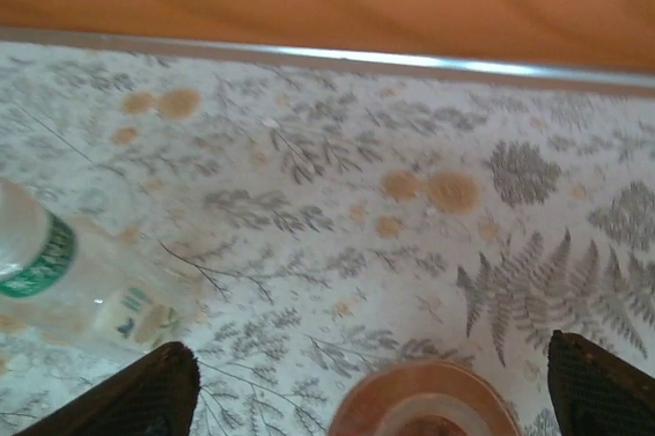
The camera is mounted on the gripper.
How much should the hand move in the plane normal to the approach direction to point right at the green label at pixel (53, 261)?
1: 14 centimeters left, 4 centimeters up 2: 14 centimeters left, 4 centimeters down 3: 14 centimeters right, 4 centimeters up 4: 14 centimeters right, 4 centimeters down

2: 14 centimeters left, 4 centimeters down

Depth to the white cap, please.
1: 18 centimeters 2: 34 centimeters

1: 18 centimeters

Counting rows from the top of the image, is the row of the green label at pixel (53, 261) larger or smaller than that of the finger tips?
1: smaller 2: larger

1: smaller

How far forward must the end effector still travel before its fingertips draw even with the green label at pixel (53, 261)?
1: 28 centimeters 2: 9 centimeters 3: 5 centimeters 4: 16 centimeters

2: 9 centimeters

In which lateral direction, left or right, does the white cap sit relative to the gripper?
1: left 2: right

1: left

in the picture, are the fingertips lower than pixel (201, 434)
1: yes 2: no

2: no

